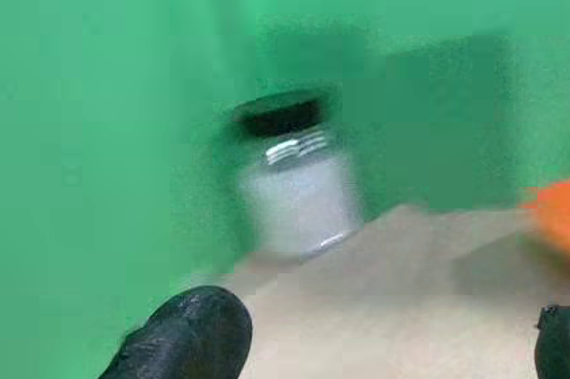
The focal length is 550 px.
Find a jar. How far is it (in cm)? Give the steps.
Location: (295, 179)
Edge pixels: (240, 185), (350, 163)
Apparent size = √((350 - 240)² + (185 - 163)²) = 112 px
Physical size ≈ 11.4 cm
Distance = focal length · physical size / apparent size = 550 · 11.4 / 112 = 56.0 cm
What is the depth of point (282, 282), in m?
0.512
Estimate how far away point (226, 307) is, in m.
0.096
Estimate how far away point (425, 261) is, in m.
0.502
